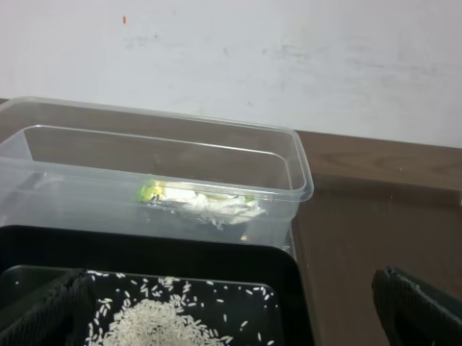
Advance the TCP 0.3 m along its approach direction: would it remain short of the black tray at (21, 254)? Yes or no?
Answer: No
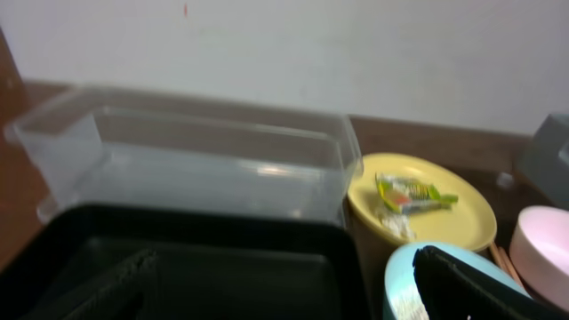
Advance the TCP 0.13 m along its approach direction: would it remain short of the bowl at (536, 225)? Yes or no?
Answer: Yes
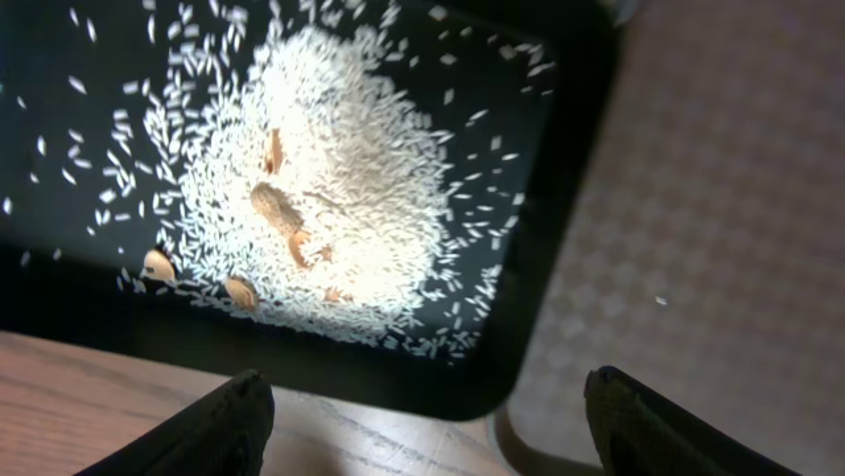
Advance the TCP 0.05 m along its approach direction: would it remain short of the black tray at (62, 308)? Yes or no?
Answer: Yes
